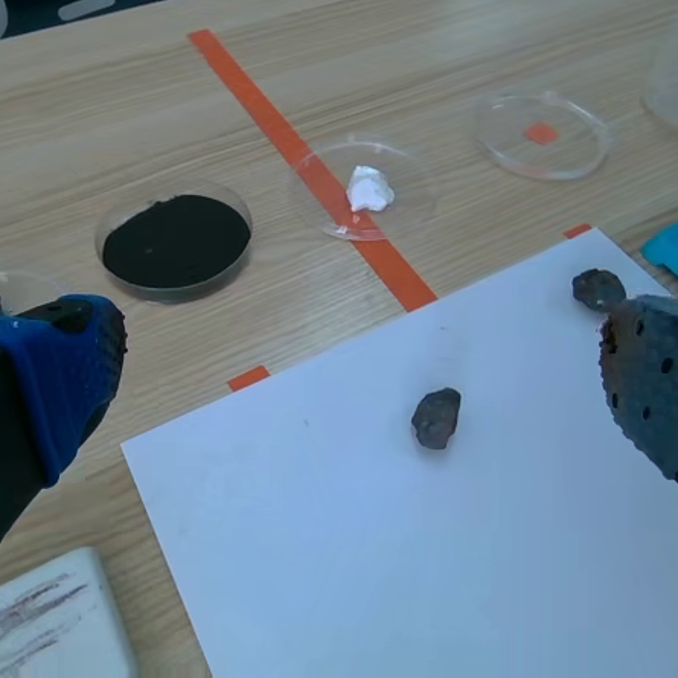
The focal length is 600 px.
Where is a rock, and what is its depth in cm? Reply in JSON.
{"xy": [434, 418], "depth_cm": 26.8}
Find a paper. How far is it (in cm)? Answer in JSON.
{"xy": [332, 549], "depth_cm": 25.0}
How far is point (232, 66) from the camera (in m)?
0.464
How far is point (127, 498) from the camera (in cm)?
26.1
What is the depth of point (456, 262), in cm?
34.7
